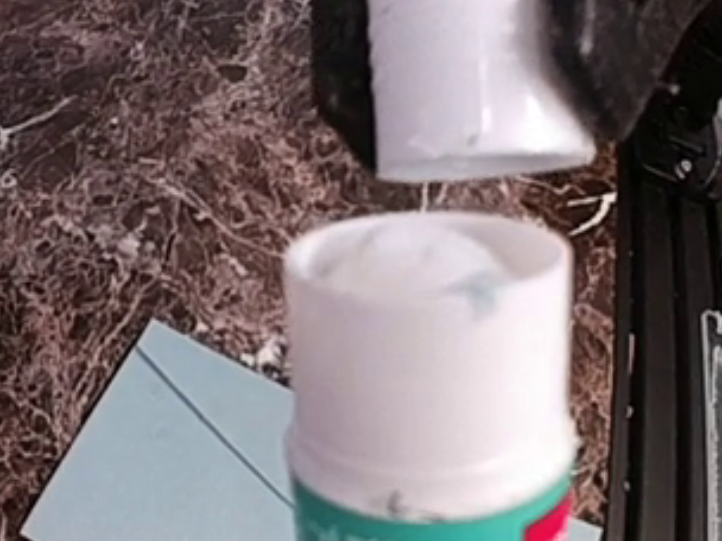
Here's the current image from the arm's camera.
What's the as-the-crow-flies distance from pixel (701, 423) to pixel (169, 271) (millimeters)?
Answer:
278
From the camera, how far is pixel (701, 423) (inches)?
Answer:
15.7
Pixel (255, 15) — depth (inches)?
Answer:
18.9
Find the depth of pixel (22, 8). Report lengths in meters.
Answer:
0.427
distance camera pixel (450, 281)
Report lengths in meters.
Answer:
0.054
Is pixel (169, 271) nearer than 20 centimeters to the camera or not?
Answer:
no
